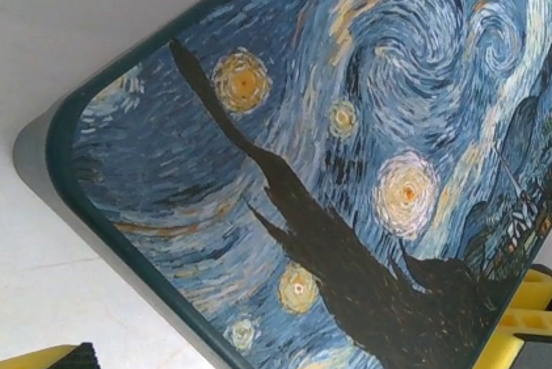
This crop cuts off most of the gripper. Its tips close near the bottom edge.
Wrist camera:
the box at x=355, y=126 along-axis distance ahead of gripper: 5.1 cm
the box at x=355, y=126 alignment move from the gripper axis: right: 0.0 cm, up: 2.7 cm
